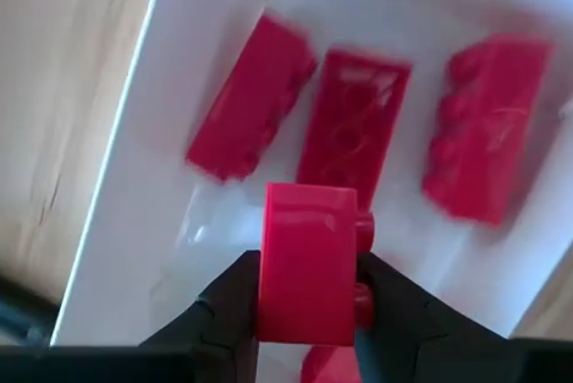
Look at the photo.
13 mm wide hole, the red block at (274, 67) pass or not No
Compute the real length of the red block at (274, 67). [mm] 62
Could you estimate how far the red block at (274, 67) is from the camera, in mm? 148
